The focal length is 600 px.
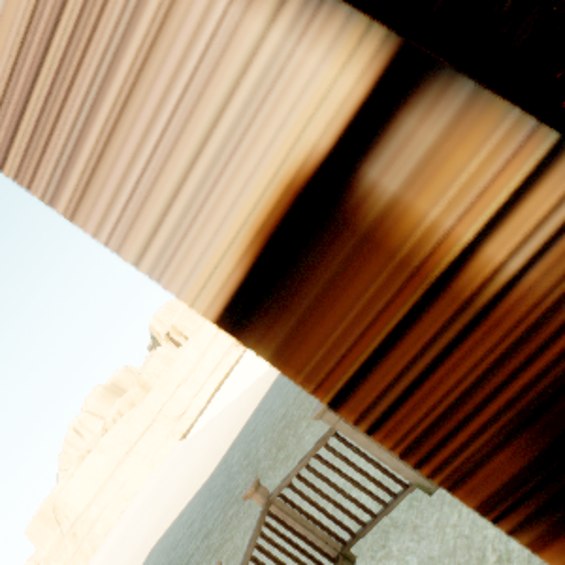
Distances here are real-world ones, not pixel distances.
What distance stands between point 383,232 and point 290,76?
4.0 inches

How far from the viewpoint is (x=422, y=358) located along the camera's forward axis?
1.23 feet

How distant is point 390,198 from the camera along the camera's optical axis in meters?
0.35

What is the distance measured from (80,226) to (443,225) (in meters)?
0.23

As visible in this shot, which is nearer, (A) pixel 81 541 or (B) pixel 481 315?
(B) pixel 481 315

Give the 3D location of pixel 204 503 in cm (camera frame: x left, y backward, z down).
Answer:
(220, -1630, 605)

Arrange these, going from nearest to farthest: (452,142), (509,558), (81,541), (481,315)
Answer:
(452,142), (481,315), (509,558), (81,541)

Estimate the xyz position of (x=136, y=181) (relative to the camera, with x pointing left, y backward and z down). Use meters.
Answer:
(0.09, -0.38, -0.07)

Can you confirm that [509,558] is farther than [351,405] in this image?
Yes

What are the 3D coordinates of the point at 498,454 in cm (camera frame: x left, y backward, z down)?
(-12, -38, 10)

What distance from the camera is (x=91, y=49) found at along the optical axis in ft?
1.17

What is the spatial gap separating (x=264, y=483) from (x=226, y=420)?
19464mm

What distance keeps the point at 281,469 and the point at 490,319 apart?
10.2m

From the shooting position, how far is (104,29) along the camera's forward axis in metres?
0.35

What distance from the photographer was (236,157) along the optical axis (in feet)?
1.18

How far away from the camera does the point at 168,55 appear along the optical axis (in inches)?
13.8

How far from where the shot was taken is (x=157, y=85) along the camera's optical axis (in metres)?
0.36

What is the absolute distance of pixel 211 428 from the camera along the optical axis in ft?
123

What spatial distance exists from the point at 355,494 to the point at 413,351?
6187 millimetres

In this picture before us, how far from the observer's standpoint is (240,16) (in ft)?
1.10

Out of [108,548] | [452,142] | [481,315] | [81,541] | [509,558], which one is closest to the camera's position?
[452,142]

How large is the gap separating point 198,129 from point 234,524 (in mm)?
11179

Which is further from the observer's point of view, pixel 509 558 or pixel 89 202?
pixel 509 558
